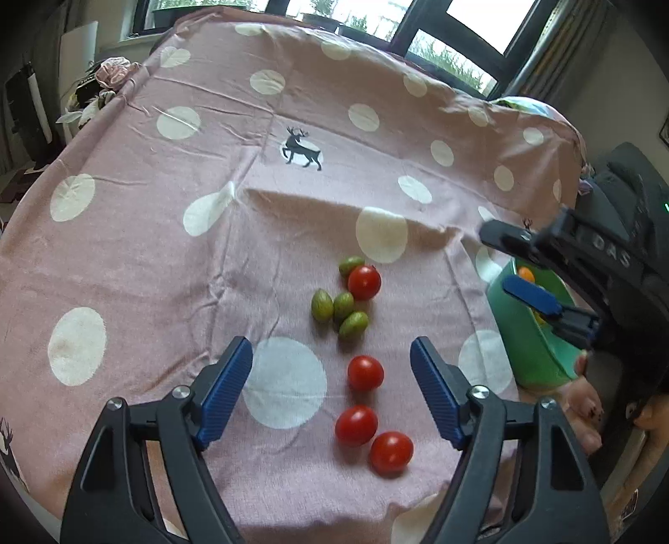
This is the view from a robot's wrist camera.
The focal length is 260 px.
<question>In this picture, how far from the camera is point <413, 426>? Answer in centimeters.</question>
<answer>17.9 centimeters</answer>
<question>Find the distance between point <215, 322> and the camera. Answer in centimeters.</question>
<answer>15.6 centimeters</answer>
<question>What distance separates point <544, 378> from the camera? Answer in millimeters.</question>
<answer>191 millimeters</answer>
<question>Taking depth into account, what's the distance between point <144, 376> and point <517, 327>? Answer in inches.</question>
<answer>13.1 inches</answer>
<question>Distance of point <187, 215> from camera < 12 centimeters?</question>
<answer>no</answer>
